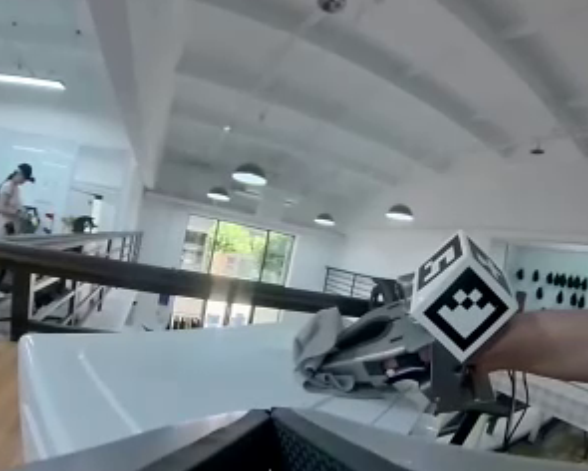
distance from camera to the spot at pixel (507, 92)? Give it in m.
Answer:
Roughly 3.34 m.
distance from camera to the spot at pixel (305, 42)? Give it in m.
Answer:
Roughly 3.28 m.
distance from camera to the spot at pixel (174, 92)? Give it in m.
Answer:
Roughly 4.49 m.
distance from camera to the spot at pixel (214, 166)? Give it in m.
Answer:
Roughly 5.77 m.
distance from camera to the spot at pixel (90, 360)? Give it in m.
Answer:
Roughly 0.22 m.
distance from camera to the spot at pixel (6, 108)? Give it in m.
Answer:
Roughly 3.61 m.
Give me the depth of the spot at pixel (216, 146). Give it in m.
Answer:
Roughly 5.79 m.
